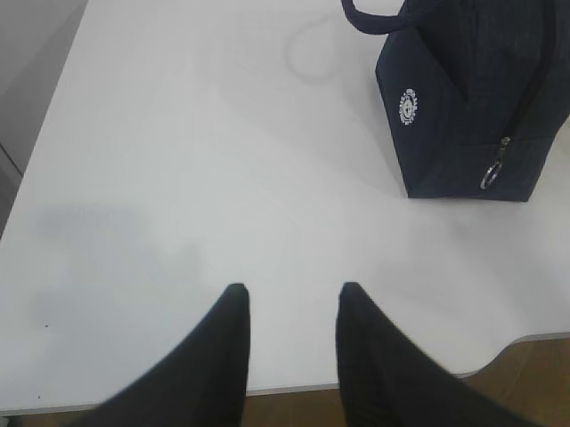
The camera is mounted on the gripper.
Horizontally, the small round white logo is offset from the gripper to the right.
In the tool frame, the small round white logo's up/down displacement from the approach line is 1.0 centimetres up.
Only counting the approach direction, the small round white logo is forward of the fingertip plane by 31.5 centimetres.
